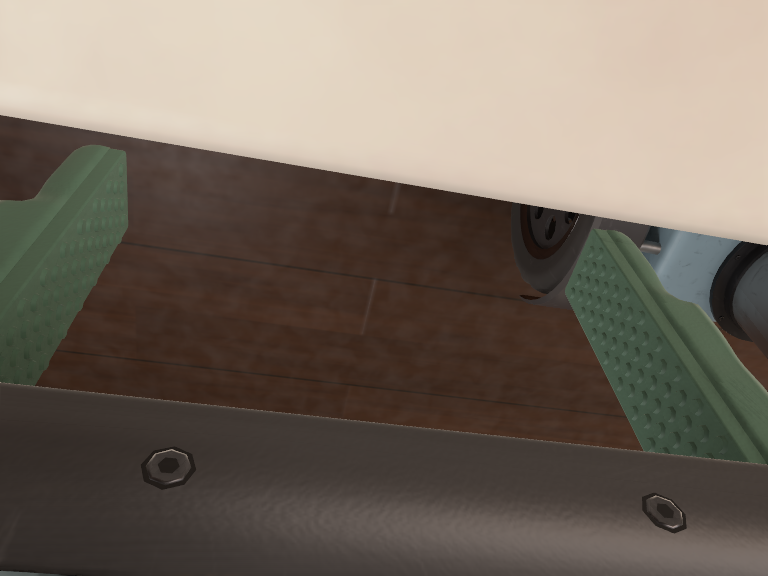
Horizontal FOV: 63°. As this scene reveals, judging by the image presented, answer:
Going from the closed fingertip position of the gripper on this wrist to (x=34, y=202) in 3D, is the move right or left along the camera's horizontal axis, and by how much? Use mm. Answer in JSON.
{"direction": "left", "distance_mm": 58}

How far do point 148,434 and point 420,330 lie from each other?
1.219 metres

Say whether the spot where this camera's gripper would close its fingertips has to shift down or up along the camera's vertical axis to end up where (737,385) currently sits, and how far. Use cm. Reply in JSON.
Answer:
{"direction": "down", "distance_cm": 3.2}

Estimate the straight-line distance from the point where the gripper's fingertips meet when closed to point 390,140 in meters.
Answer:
0.091

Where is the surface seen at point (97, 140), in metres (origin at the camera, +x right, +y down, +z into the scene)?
(-0.466, -0.240, 1.015)

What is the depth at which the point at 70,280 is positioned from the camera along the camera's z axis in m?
0.114

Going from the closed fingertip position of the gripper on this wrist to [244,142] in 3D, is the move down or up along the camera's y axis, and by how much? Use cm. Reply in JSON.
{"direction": "up", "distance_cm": 4.0}

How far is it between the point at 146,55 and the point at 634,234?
2.158ft

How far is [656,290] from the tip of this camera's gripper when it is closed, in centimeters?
6.7

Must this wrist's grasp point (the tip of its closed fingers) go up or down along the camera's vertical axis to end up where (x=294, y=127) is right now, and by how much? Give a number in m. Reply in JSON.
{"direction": "up", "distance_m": 0.044}

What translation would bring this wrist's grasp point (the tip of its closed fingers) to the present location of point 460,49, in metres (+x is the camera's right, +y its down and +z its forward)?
(0.031, -0.068, 0.064)

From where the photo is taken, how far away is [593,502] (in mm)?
65

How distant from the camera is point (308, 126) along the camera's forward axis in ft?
0.750

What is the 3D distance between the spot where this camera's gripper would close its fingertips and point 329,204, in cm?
96.3

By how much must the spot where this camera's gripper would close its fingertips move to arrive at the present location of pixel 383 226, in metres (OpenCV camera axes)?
(0.004, -0.097, 0.980)

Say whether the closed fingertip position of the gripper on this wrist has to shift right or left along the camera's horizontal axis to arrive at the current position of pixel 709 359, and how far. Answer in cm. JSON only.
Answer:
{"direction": "right", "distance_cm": 6.4}

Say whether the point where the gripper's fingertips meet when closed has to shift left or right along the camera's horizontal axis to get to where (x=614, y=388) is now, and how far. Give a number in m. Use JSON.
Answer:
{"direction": "right", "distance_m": 0.054}

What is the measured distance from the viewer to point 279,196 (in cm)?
108.8

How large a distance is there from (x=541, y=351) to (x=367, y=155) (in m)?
1.151

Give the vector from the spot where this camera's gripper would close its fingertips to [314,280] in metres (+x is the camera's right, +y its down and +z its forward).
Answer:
(-0.128, 0.001, 1.039)
